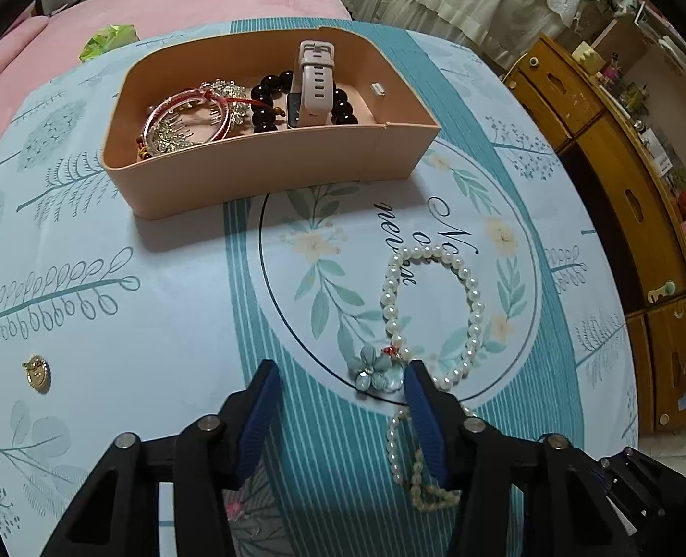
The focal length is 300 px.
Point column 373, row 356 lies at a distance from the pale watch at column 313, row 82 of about 148 mm.
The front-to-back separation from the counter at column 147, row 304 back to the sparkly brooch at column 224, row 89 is 39 mm.
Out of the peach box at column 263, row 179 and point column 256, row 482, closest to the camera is point column 256, row 482.
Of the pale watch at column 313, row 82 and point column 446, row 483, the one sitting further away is the pale watch at column 313, row 82.
